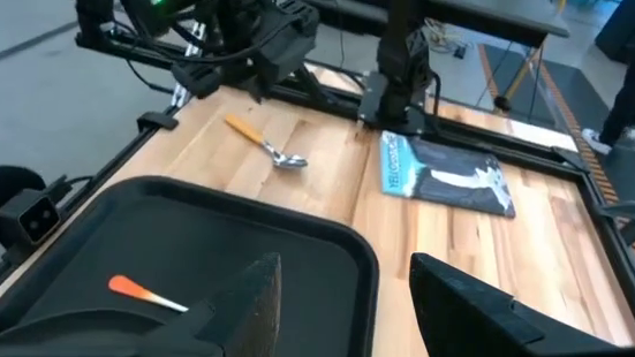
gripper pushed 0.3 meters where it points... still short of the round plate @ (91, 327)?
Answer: Nope
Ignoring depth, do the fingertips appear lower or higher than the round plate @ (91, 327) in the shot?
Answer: Higher
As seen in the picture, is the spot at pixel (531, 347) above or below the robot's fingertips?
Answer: Below
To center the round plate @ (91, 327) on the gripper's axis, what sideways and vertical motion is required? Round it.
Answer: 0.23 meters to the left, 0.18 meters down
